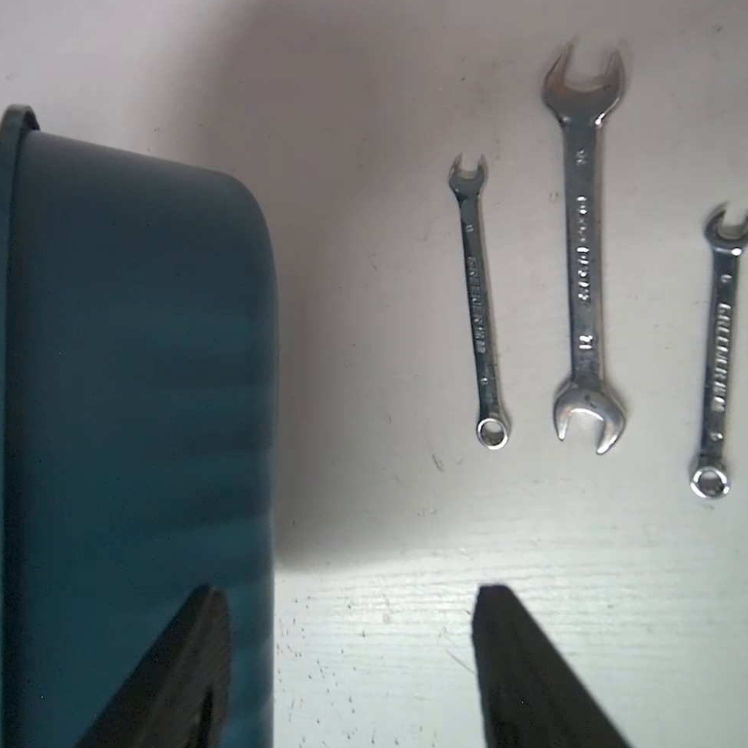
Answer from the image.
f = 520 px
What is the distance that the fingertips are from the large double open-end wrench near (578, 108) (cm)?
approximately 19.3 cm
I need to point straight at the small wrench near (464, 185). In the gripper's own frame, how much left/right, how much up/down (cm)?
right 5.1 cm, then up 3.2 cm
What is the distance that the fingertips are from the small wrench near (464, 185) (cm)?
approximately 18.0 cm
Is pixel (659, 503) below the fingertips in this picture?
no
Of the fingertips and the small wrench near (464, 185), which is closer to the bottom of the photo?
the fingertips
